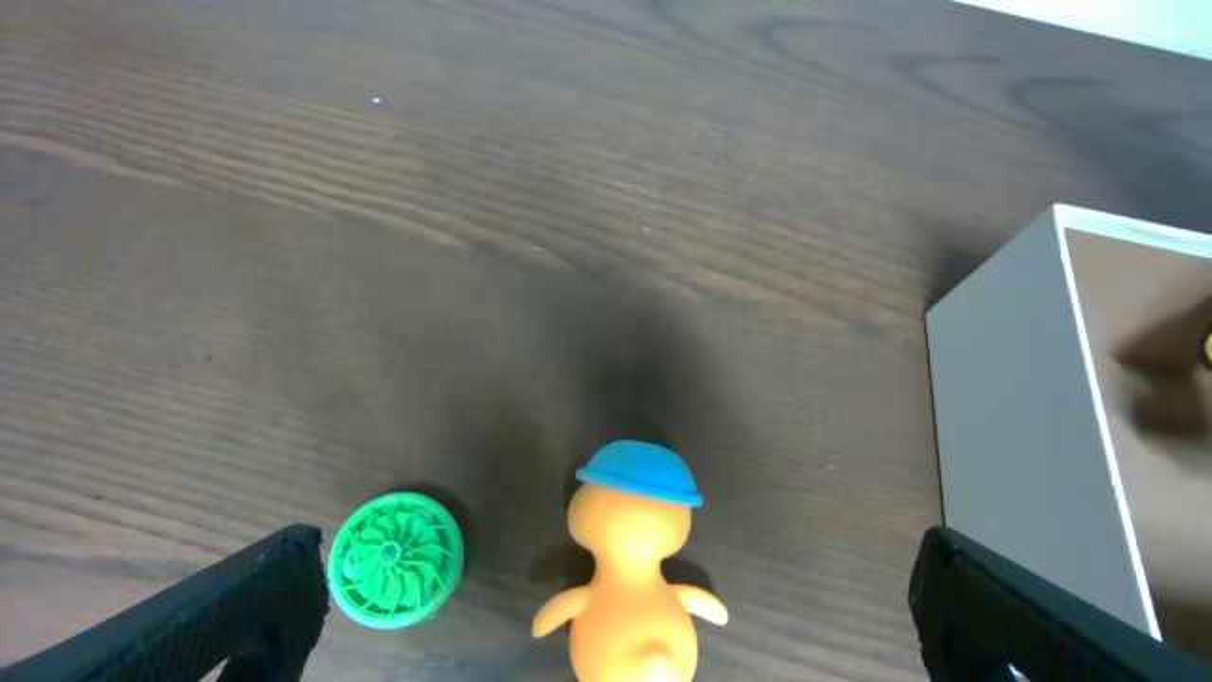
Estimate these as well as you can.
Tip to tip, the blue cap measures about 43 mm.
